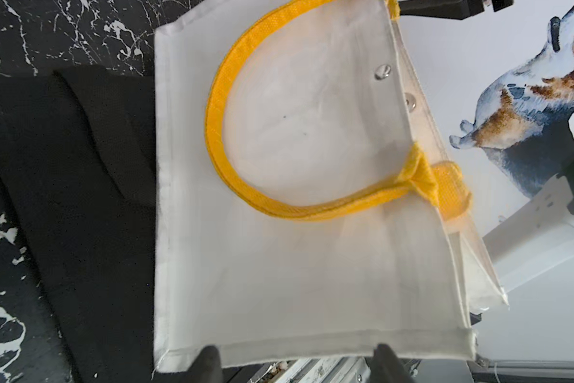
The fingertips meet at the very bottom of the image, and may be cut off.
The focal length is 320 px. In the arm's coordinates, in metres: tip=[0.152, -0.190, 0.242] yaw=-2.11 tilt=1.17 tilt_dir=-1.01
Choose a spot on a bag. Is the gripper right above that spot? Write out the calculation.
Bag: pixel (297, 247)
Spot straight below the gripper: (69, 364)
Gap right in the image ≈ 0.067 m
Gap up in the image ≈ 0.061 m
Image right, in the arm's axes = (cos(yaw), sin(yaw)) = (cos(-2.11), sin(-2.11)) = (-0.513, -0.858)
Image up, in the arm's axes = (-sin(yaw), cos(yaw)) = (0.858, -0.513)
Move = gap right × image right + gap up × image up = 0.067 × (-0.513, -0.858) + 0.061 × (0.858, -0.513) = (0.018, -0.089) m
Goal = tip + move = (0.152, -0.190) + (0.018, -0.089) = (0.170, -0.279) m
Length of the move = √(0.018² + (-0.089)²) = 0.091 m
Lined up (within 0.02 m)? 0.091 ≥ 0.02, so no
